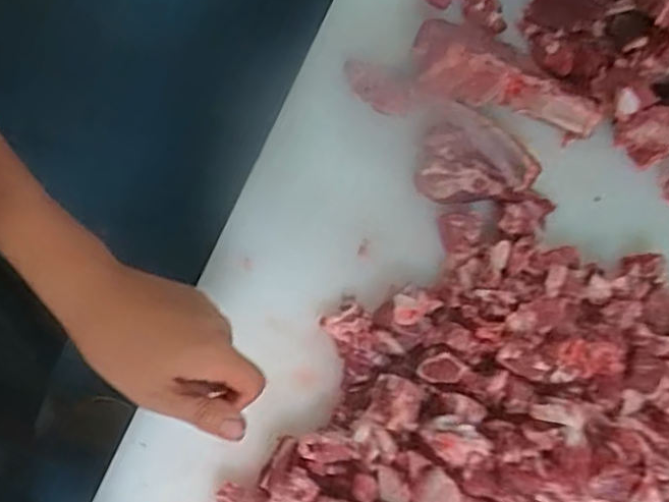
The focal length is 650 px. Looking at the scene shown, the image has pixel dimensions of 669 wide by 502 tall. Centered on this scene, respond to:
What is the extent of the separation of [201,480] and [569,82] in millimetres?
472

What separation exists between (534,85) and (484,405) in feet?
0.930

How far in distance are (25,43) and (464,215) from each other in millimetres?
1375

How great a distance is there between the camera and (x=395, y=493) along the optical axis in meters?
0.487

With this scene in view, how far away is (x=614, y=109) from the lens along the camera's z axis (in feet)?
1.962

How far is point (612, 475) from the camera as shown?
491 millimetres

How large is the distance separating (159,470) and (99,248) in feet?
0.629

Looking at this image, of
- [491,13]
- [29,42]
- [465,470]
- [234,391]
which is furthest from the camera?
[29,42]

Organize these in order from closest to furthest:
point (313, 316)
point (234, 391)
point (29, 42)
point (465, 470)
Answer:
point (234, 391) → point (465, 470) → point (313, 316) → point (29, 42)

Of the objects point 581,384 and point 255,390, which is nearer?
point 255,390

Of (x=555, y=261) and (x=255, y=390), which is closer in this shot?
(x=255, y=390)

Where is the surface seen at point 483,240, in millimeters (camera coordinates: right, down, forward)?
(125, -9, 578)

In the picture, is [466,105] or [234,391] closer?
[234,391]

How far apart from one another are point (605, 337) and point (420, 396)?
159 millimetres

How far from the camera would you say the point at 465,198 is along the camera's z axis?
585 millimetres

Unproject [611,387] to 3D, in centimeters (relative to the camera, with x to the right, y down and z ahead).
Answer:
(21.3, 10.6, 53.8)

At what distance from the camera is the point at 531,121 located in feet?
2.044

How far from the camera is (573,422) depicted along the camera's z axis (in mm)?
509

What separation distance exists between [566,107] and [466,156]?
0.102 metres

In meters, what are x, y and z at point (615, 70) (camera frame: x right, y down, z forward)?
(0.234, -0.152, 0.583)

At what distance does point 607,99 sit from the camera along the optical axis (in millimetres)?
593

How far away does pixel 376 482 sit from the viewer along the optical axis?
0.489 meters

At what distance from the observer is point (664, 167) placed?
615mm
